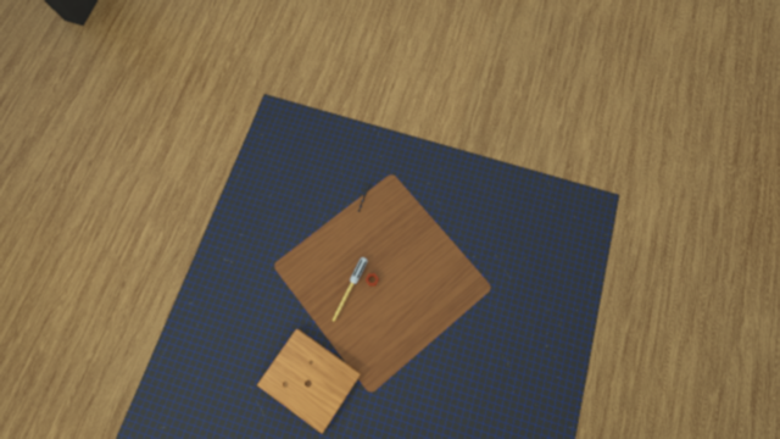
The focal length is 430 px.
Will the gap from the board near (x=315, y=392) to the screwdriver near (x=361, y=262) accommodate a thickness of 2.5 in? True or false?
false

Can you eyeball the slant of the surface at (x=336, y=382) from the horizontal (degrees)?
0 degrees

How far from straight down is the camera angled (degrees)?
15 degrees

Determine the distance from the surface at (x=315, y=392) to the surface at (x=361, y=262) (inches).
8.3 in

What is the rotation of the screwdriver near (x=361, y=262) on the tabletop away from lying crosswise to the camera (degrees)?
64 degrees

